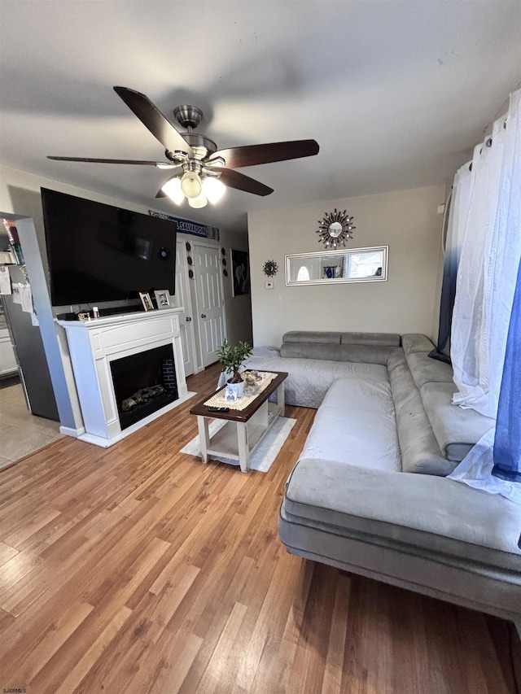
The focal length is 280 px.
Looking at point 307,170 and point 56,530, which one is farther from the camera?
point 307,170

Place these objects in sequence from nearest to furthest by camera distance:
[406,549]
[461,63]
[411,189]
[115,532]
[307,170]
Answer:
[406,549] → [461,63] → [115,532] → [307,170] → [411,189]

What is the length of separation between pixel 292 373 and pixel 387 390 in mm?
964

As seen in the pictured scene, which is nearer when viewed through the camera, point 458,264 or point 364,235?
point 458,264

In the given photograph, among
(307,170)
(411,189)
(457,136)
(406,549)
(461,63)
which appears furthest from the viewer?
(411,189)

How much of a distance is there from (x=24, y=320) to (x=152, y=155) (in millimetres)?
2161

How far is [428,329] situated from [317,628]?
10.6 feet

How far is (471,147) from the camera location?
6.79 feet

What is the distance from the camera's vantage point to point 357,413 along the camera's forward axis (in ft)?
6.61

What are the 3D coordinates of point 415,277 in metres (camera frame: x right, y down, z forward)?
(1.88, -0.85, 3.34)

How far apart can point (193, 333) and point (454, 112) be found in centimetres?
368

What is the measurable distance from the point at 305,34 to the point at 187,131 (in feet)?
2.88

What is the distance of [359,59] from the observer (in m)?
1.17

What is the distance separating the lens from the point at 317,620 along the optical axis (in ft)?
3.81

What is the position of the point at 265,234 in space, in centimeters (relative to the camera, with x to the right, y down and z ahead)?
(7, -158, 387)

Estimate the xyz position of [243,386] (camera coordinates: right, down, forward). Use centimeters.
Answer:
(-14, 33, 233)

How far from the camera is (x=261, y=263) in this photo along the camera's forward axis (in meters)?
3.99

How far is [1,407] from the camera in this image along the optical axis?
3.35m

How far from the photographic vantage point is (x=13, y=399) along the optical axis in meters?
3.60

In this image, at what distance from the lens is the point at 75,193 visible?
2.60m

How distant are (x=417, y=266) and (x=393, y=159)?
1.43m

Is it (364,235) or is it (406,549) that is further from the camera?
(364,235)

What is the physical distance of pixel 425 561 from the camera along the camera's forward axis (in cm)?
98
